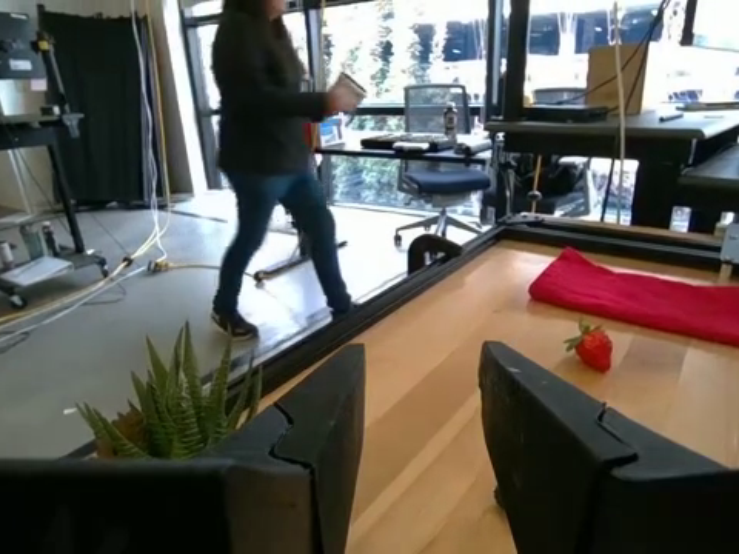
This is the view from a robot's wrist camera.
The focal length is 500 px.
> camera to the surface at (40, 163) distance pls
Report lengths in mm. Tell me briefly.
The surface at (40, 163) is at a depth of 3969 mm.
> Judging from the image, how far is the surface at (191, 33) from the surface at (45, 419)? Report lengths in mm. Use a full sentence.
In the real scene, the surface at (191, 33) and the surface at (45, 419) are separated by 3771 mm, point to point.
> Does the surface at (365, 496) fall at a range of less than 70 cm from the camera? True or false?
True
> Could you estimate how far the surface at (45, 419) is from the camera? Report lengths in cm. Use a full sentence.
The distance from the camera to the surface at (45, 419) is 178.4 cm.
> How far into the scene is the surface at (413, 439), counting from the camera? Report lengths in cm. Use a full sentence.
The camera is separated from the surface at (413, 439) by 38.1 cm.
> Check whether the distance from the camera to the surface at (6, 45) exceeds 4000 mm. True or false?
False
